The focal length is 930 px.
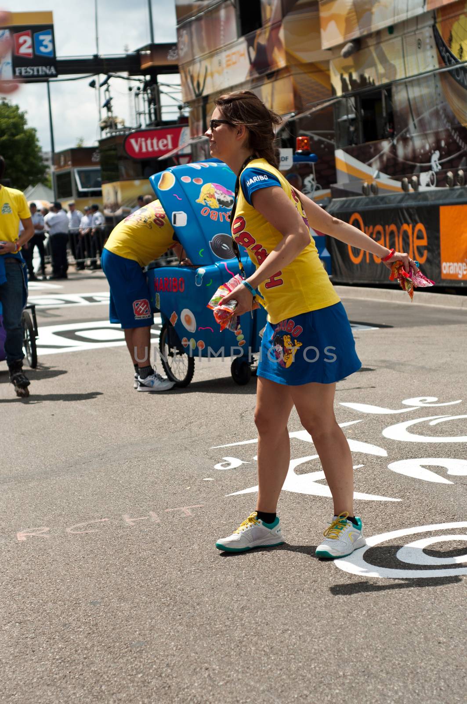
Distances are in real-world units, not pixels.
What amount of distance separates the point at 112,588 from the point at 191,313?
4.63 metres

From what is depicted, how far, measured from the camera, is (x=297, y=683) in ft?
9.20

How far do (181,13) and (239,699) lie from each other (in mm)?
31925

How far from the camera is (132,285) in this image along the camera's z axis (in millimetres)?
8617

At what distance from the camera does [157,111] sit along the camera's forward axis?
1625 inches

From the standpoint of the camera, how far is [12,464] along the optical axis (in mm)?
6051

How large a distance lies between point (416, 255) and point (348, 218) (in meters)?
2.72

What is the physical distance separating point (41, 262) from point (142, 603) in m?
23.8

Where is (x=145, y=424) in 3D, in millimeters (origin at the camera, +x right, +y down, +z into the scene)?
(-666, 548, 7043)

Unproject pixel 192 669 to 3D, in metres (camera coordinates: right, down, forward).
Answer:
(-0.13, 1.01, 2.96)

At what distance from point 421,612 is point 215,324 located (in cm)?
503

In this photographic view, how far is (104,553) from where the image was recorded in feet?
13.7

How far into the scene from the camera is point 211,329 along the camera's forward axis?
8.13 m

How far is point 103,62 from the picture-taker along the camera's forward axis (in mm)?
41500

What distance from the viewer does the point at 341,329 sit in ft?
12.7

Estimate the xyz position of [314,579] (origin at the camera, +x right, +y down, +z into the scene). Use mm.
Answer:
(322, 900, 3676)

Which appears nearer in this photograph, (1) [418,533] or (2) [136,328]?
(1) [418,533]

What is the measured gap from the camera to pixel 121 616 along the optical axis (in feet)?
11.3

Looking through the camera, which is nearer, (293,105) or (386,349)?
(386,349)

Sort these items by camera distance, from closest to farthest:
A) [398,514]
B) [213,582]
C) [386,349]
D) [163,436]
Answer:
[213,582] → [398,514] → [163,436] → [386,349]

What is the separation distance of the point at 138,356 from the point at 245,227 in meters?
4.88

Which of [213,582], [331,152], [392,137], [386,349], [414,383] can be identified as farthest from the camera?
[331,152]

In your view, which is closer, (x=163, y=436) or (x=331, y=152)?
(x=163, y=436)
